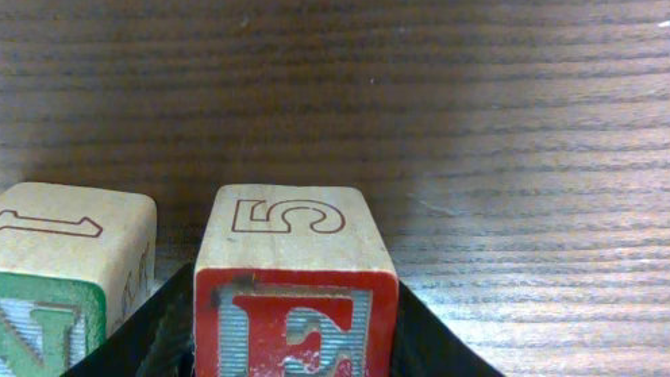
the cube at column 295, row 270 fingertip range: 35 millimetres
